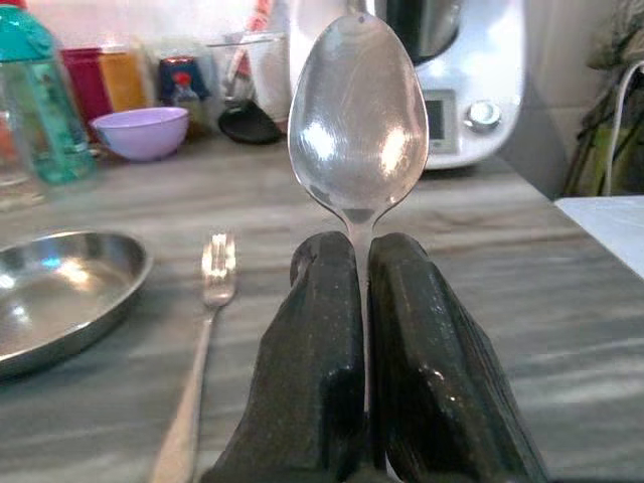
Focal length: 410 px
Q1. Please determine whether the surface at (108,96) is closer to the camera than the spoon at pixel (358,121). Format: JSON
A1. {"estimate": false}

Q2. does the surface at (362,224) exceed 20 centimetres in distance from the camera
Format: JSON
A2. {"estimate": false}

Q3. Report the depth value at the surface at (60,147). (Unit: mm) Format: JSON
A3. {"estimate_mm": 541}

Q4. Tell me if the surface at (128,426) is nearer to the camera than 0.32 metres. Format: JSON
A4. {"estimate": true}

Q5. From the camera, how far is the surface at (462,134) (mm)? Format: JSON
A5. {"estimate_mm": 480}

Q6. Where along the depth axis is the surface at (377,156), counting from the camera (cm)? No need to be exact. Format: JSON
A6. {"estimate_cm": 12}

